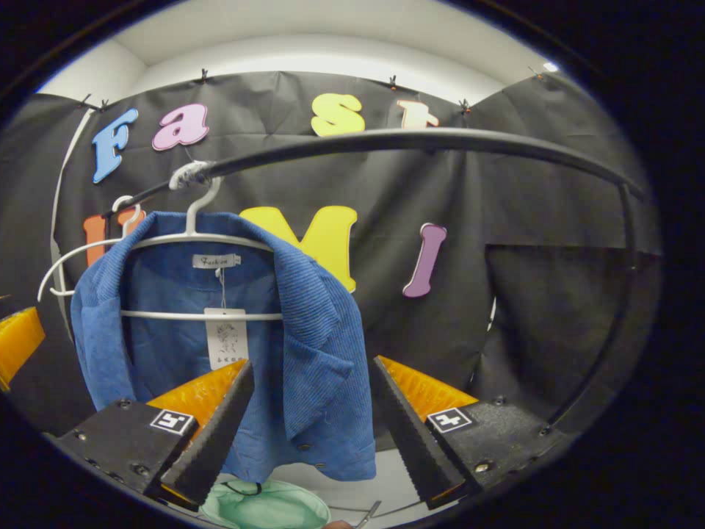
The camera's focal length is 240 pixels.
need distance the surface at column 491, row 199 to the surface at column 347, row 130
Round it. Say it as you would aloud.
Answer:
Sixty-three centimetres.
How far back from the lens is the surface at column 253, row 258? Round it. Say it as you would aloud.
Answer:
Twenty-three centimetres.
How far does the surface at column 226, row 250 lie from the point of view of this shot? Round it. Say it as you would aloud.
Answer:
Twenty-two centimetres.
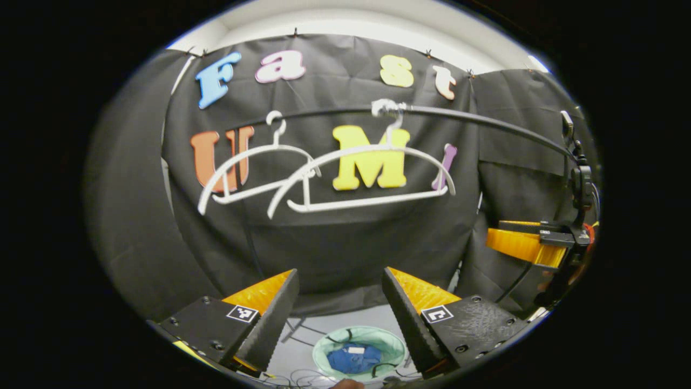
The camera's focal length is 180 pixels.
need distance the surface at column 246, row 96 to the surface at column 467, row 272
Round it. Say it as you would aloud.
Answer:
One hundred sixty centimetres.
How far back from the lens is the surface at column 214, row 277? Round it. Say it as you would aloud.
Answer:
Sixty-four centimetres.
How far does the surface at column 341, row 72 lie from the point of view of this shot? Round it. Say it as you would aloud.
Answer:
Fifty-two centimetres.
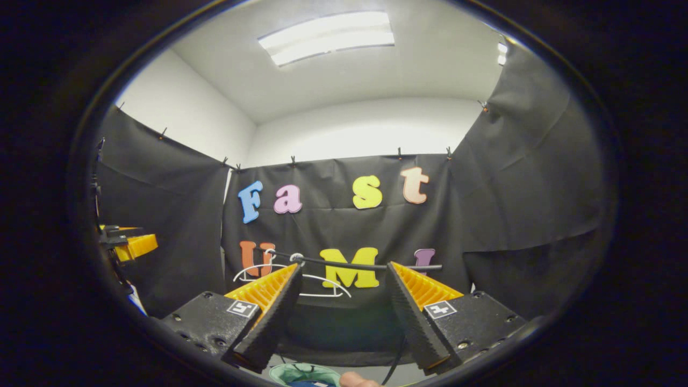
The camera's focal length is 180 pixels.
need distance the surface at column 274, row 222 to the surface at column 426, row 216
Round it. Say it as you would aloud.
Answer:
One hundred three centimetres.
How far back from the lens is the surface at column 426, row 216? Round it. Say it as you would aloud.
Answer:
One hundred two centimetres.
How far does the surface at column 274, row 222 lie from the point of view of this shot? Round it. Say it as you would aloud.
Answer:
One hundred thirteen centimetres.
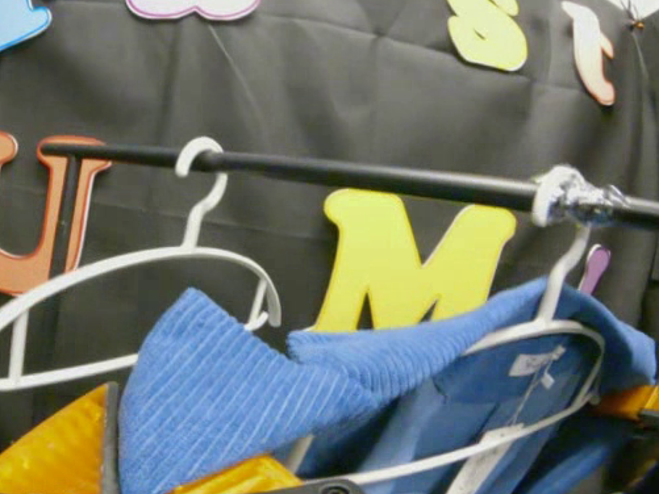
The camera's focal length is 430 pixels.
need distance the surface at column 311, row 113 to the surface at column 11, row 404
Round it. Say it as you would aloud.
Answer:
Seventy-one centimetres.
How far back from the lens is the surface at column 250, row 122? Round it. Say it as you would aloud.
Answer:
Fifty-three centimetres.
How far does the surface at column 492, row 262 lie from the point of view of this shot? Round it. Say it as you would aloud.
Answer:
Sixty-nine centimetres.
